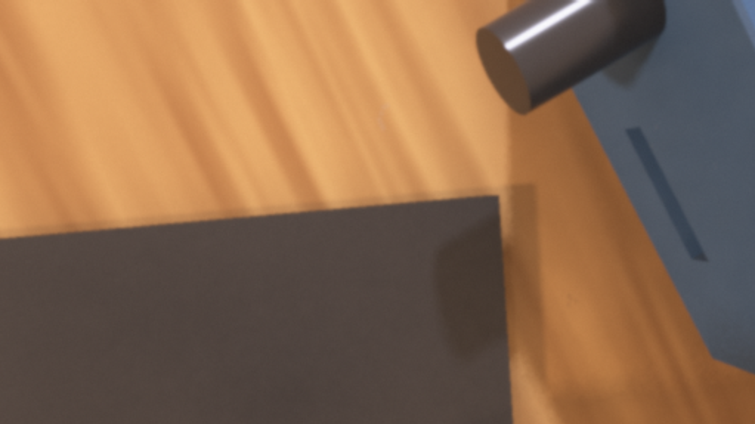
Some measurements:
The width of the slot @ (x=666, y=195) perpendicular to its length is 4 millimeters.
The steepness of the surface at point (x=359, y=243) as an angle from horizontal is 0°.
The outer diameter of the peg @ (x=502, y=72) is 11 millimeters.
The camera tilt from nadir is 9°.
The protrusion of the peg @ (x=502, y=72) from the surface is 17 millimeters.
